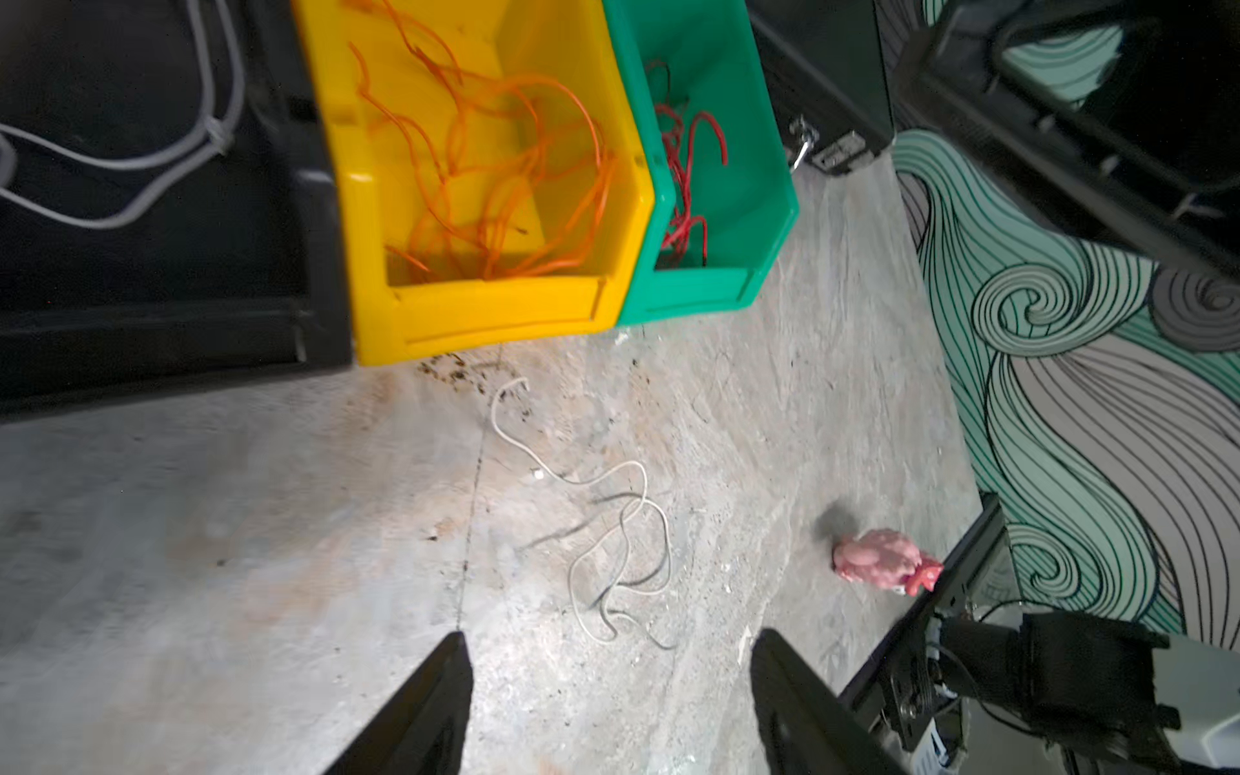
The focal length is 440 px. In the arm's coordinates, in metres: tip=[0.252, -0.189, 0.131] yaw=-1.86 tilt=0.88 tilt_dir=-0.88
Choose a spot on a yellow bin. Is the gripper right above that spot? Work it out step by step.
Yellow bin: pixel (506, 36)
Where the gripper would land: (452, 580)
Error right in the image ≈ 0.003 m
Error up in the image ≈ 0.263 m
Image right, in the arm's axes = (cos(yaw), sin(yaw)) = (cos(-1.86), sin(-1.86)) = (-0.285, -0.958)
Image up, in the arm's axes = (-sin(yaw), cos(yaw)) = (0.958, -0.285)
Move = error right × image right + error up × image up = 0.003 × (-0.285, -0.958) + 0.263 × (0.958, -0.285) = (0.251, -0.078) m
Target = tip + move = (0.252, -0.189) + (0.251, -0.078) = (0.503, -0.267) m
Length of the move = √(0.251² + (-0.078)²) = 0.263 m
Lined up (within 0.02 m)? 0.263 ≥ 0.02, so no
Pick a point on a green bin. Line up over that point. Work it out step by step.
Green bin: pixel (695, 36)
Where the gripper would land: (452, 580)
Error right in the image ≈ 0.114 m
Error up in the image ≈ 0.304 m
Image right, in the arm's axes = (cos(yaw), sin(yaw)) = (cos(-1.86), sin(-1.86)) = (-0.285, -0.958)
Image up, in the arm's axes = (-sin(yaw), cos(yaw)) = (0.958, -0.285)
Move = error right × image right + error up × image up = 0.114 × (-0.285, -0.958) + 0.304 × (0.958, -0.285) = (0.259, -0.196) m
Target = tip + move = (0.252, -0.189) + (0.259, -0.196) = (0.511, -0.385) m
Length of the move = √(0.259² + (-0.196)²) = 0.325 m
Already lined up (within 0.02 m)? 0.325 ≥ 0.02, so no
